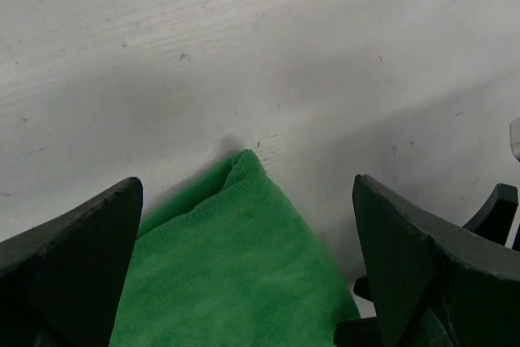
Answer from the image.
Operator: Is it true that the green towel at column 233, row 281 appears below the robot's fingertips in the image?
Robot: yes
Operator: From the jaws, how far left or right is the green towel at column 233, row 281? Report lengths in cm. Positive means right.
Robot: -1.4
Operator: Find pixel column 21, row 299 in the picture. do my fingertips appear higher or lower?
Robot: higher
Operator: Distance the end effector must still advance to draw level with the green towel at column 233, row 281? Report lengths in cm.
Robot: 0.6
